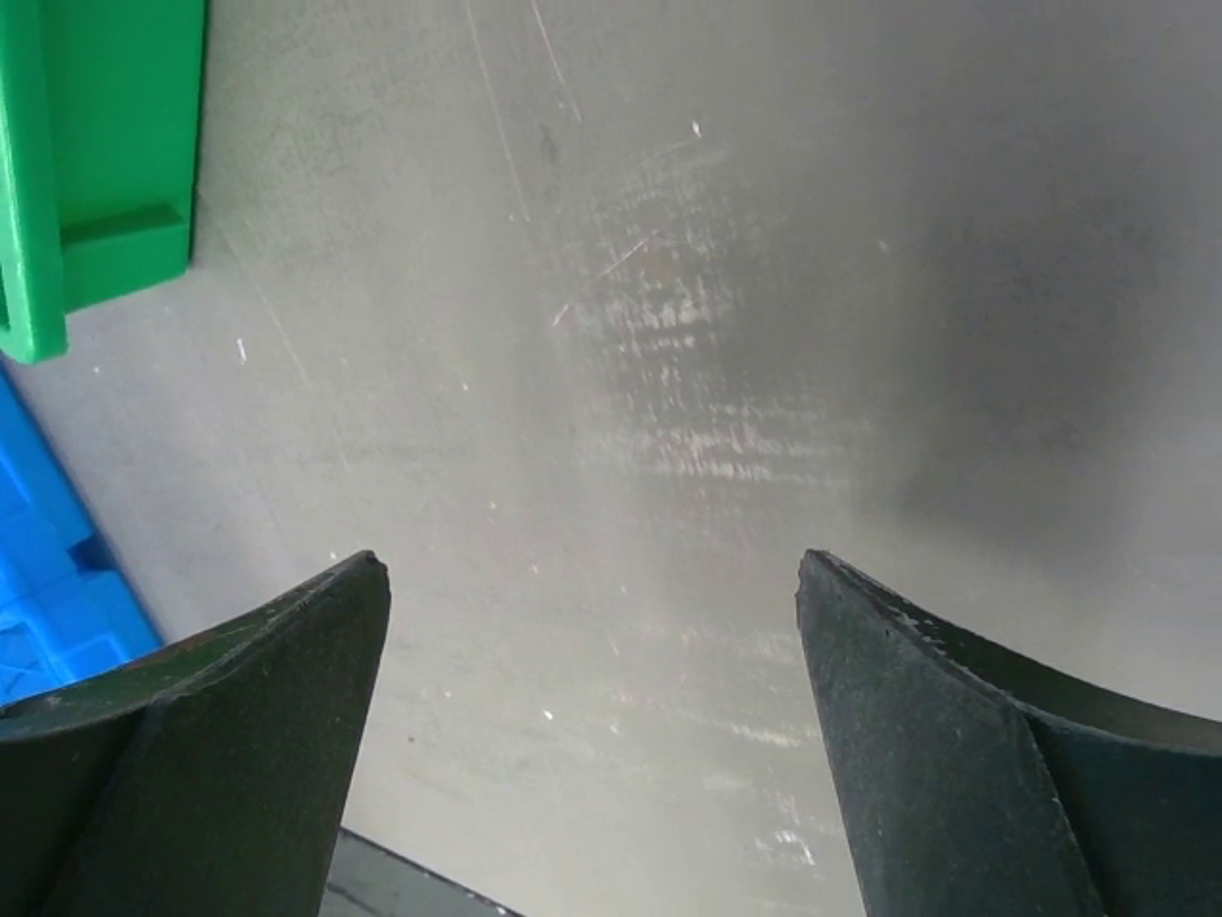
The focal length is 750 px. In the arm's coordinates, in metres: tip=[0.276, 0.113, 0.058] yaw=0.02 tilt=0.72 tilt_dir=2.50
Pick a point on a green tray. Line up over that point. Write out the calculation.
Green tray: pixel (100, 75)
Going straight down, the gripper lands at: (699, 481)
Offset right in the image ≈ -0.160 m
Offset up in the image ≈ 0.088 m
Image right, in the arm's axes = (cos(yaw), sin(yaw)) = (cos(0.02), sin(0.02)) = (1.000, 0.020)
Image up, in the arm's axes = (-sin(yaw), cos(yaw)) = (-0.020, 1.000)
Move = offset right · image right + offset up · image up = -0.160 · (1.000, 0.020) + 0.088 · (-0.020, 1.000) = (-0.162, 0.085) m
New position = tip + move = (0.276, 0.113) + (-0.162, 0.085) = (0.114, 0.198) m
Distance to move = √((-0.162)² + 0.085²) = 0.183 m
Already lined up (within 0.02 m)? 0.183 ≥ 0.02, so no
